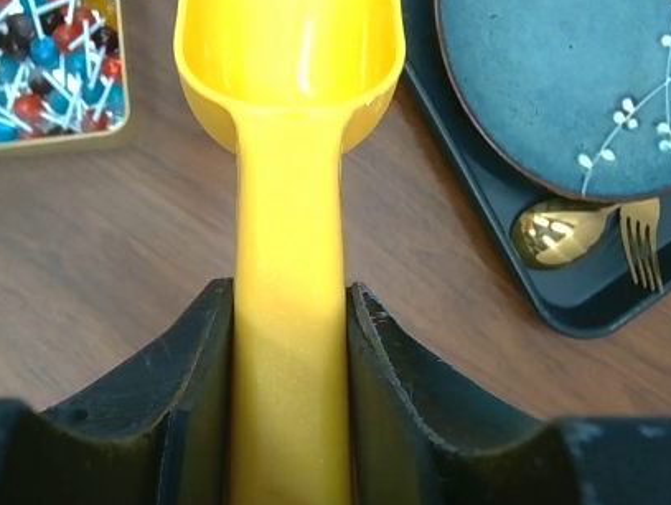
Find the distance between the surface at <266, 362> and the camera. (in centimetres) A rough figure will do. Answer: 12 cm
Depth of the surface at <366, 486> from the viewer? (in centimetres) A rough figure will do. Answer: 9 cm
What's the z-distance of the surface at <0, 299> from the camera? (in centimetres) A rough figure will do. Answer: 32 cm
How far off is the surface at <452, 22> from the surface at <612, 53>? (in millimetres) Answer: 111 mm
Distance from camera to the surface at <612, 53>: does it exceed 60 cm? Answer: No
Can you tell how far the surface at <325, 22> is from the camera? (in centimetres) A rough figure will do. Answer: 18 cm
